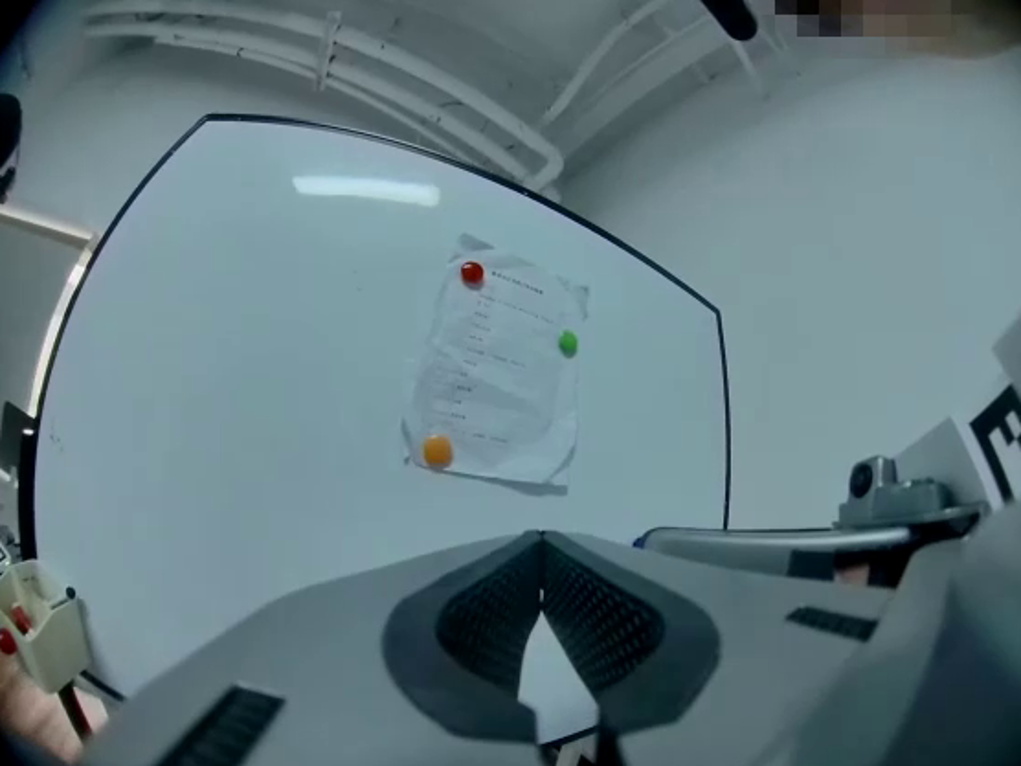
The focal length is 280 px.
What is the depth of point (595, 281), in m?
0.437
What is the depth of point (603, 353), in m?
0.412
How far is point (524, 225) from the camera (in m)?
0.393
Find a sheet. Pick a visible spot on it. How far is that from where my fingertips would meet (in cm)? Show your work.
Where the fingertips would meet: at (555, 521), depth ≈ 11.0 cm
Sheet: at (493, 375), depth ≈ 32.2 cm
Forward = object depth - fingertip depth = 32.2 - 11.0 = 21.2 cm
Right of the fingertips ≈ -5.9 cm
Down from the fingertips ≈ -7.5 cm
Straight-line distance = √(forward² + right² + down²) = √(21.2² + (-5.9)² + (-7.5)²) = 23.2 cm
